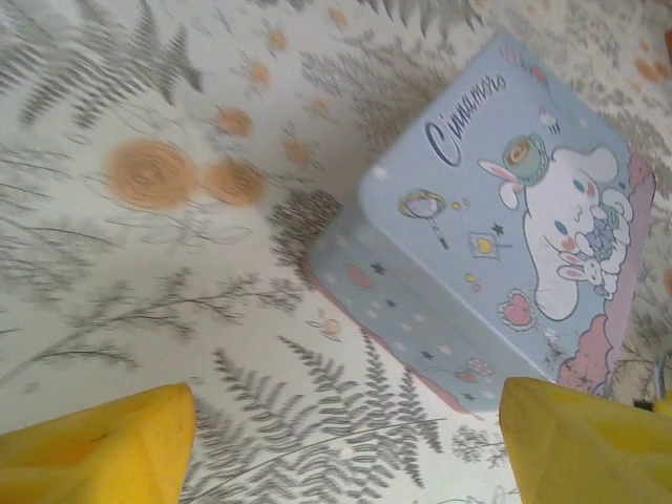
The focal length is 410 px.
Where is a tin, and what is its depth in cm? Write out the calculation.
Location: (504, 243)
Opposite edges: (394, 142), (619, 348)
Size in the image = sqrt((619 - 394)^2 + (348 - 142)^2) = 305 px
True size ≈ 12.7 cm
Distance from the camera = focal length * true size / size in the image = 410 * 12.7 / 305 = 17.1 cm
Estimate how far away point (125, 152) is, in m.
0.199
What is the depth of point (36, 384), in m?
0.151
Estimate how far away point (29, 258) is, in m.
0.166
